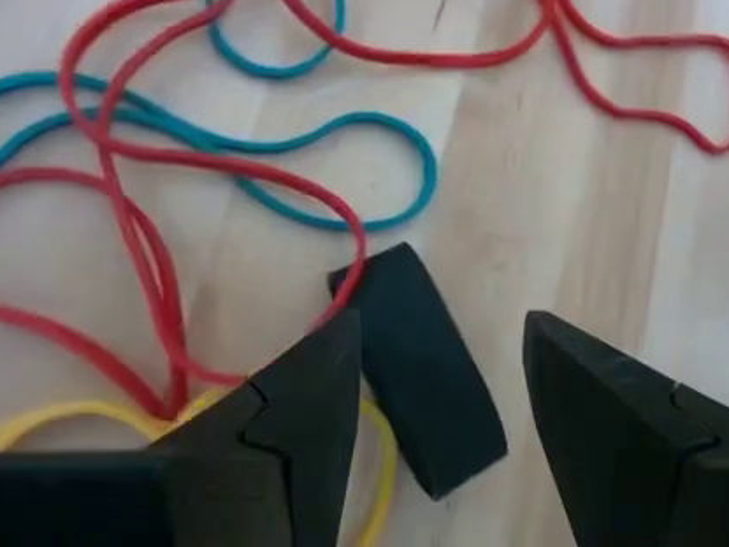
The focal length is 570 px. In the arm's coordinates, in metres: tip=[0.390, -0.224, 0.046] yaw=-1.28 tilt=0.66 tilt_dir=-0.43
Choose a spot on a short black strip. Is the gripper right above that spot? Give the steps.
Short black strip: at (415, 373)
Going straight down, the gripper lands at: (415, 332)
Offset right in the picture ≈ 0.000 m
Offset up in the picture ≈ -0.009 m
Picture right, in the arm's axes = (cos(yaw), sin(yaw)) = (cos(-1.28), sin(-1.28)) = (0.287, -0.958)
Picture up, in the arm's axes = (-sin(yaw), cos(yaw)) = (0.958, 0.287)
Move = offset right × picture right + offset up × picture up = 0.000 × (0.287, -0.958) + (-0.009) × (0.958, 0.287) = (-0.009, -0.003) m
Goal = tip + move = (0.390, -0.224) + (-0.009, -0.003) = (0.381, -0.227) m
Distance to move = √((-0.009)² + (-0.003)²) = 0.009 m
Lined up (within 0.02 m)? 0.009 < 0.02, so yes
